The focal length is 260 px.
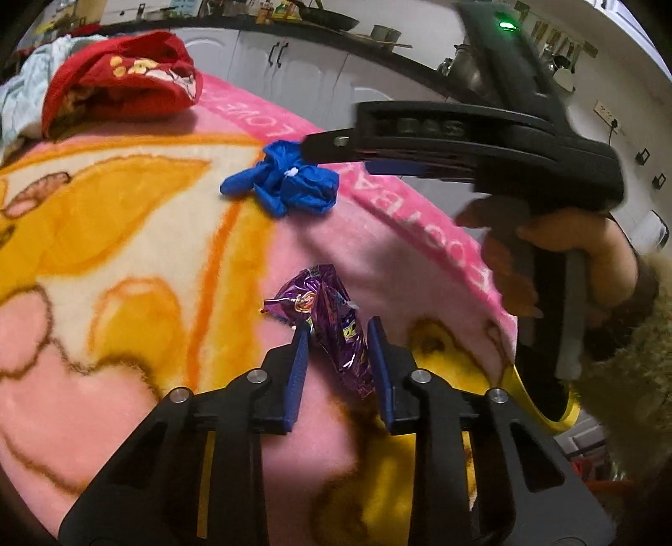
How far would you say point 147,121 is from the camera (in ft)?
0.673

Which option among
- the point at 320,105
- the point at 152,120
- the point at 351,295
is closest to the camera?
the point at 351,295

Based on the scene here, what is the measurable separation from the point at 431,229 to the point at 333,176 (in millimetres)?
123

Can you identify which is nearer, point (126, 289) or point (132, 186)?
point (126, 289)

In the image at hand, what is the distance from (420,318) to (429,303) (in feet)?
0.061

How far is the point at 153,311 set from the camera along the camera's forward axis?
0.339ft

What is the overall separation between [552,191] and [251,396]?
0.434 feet

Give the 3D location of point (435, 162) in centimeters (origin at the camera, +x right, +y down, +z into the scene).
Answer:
(4.1, -4.3, 9.5)

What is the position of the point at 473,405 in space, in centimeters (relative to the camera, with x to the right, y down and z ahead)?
(4.5, 4.5, 6.7)

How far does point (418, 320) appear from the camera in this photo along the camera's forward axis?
16.5 centimetres

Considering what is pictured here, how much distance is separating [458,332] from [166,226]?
21.4cm

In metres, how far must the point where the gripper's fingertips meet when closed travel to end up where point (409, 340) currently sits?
0.051

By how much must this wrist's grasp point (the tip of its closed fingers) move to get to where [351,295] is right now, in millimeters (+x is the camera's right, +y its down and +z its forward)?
(10, -18, 28)

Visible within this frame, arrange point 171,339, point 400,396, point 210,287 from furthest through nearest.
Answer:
point 210,287 > point 171,339 > point 400,396

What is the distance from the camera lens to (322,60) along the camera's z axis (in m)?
0.743

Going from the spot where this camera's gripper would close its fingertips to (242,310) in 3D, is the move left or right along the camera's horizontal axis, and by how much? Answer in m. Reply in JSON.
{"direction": "left", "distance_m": 0.048}

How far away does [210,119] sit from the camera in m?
0.249

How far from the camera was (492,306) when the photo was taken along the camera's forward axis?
0.686ft

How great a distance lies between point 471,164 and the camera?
8.7cm

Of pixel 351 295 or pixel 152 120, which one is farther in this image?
pixel 152 120

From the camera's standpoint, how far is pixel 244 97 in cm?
34.1

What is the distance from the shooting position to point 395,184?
29.3 cm

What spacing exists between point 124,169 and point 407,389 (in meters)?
0.244

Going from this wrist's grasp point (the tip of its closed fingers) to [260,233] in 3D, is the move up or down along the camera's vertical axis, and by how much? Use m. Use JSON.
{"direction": "up", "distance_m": 0.057}

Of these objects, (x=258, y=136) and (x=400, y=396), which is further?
(x=258, y=136)

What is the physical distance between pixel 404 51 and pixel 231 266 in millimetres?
1440

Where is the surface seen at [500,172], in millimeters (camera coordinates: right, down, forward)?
(65, -37, 82)
